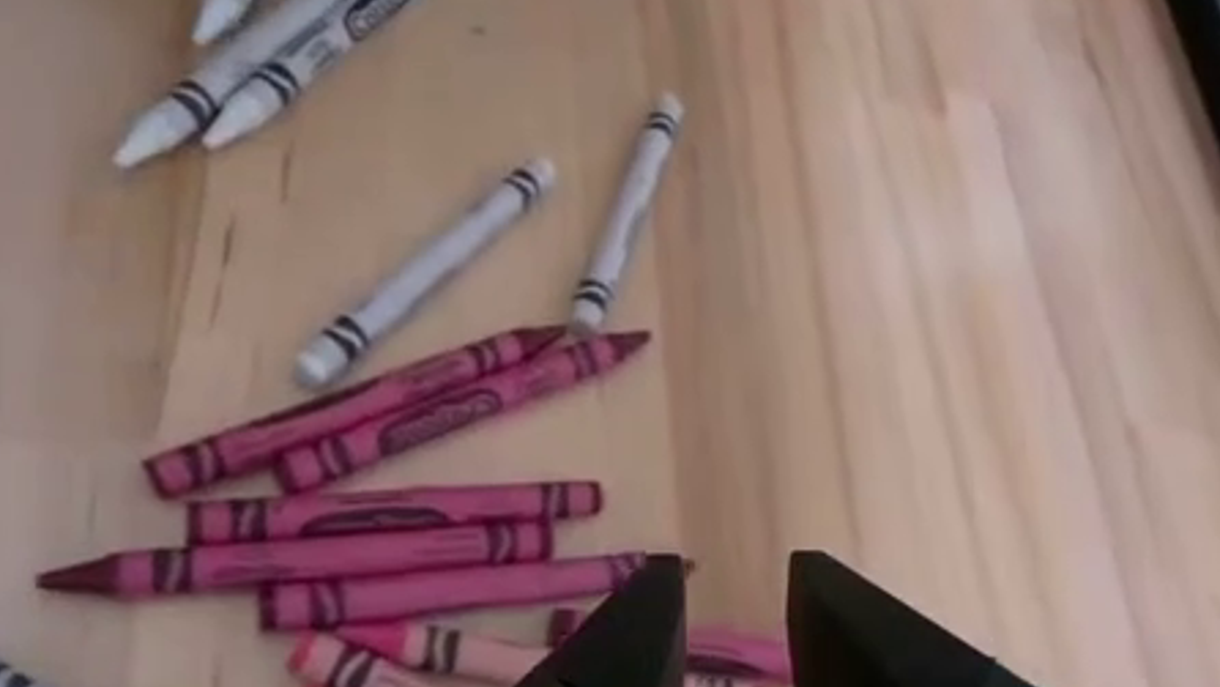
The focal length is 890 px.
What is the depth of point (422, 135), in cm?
21.7
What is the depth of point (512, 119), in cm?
23.1
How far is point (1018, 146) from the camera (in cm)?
31.9
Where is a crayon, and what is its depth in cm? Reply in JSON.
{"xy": [318, 463], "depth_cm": 17.4}
